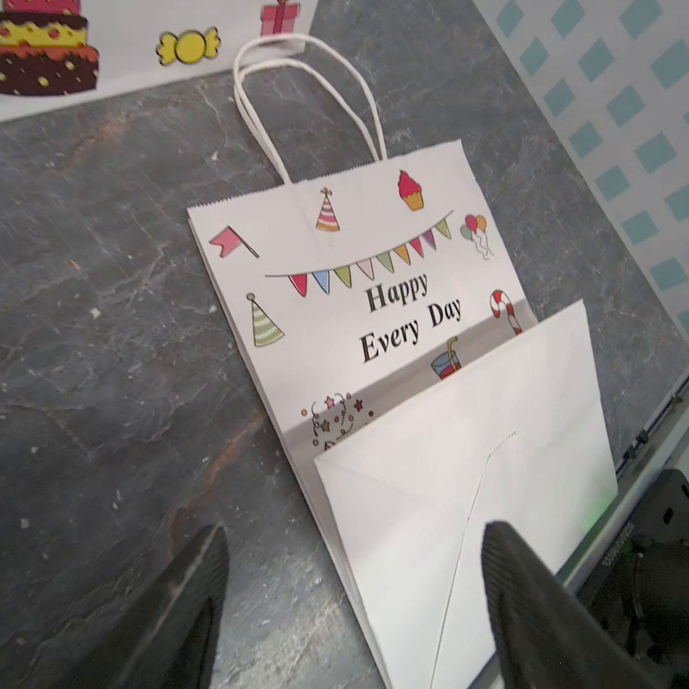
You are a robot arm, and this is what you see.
(1) How deep is the paper at pixel 495,445 relative to the fingertips, in the gripper's pointing direction?
Solution: About 4.7 in
(2) Tell me which way, left or right, the TCP should go for the paper at pixel 495,445.
Solution: Right
(3) how far do the fingers have to go forward to get to the bag at pixel 35,53
Solution: About 6.0 in
(4) Estimate how far the bag at pixel 35,53 sits to the left or right of the gripper tips.
Solution: 5.7 in left
(5) From the hand camera, give the bag at pixel 35,53's vertical offset from the gripper centerline.
Solution: 4.5 in up
